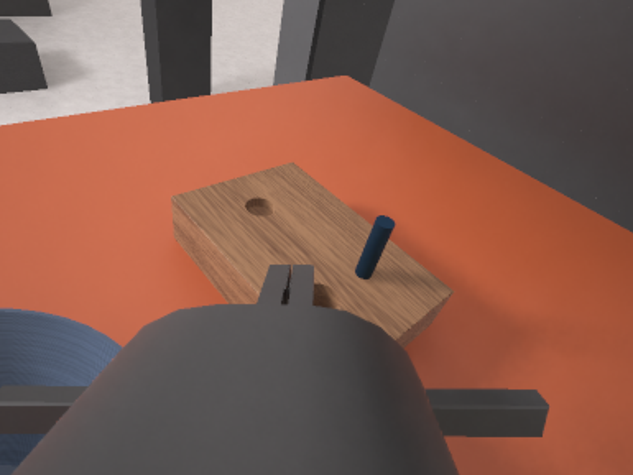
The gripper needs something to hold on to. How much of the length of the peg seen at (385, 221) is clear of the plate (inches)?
1.8 in
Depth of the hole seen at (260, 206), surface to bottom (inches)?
0.3 in
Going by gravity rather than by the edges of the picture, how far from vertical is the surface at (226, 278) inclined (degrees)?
0°
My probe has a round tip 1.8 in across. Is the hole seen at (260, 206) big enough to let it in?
no
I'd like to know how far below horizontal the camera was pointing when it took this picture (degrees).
41°
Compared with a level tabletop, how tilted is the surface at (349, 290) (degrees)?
0°
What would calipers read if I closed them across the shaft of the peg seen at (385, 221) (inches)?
0.5 in
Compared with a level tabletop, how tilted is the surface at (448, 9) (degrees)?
90°
